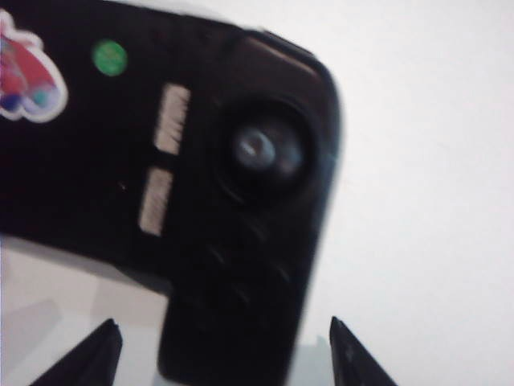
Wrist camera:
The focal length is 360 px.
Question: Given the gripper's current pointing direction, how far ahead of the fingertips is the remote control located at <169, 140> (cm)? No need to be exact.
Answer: Roughly 3 centimetres.

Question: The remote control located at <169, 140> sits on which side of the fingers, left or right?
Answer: Left.

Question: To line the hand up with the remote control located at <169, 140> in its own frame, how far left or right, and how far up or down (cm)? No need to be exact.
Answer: Left: 2 centimetres, up: 4 centimetres.

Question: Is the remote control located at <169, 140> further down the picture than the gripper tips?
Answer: No.

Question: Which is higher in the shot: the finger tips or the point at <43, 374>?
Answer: The finger tips.

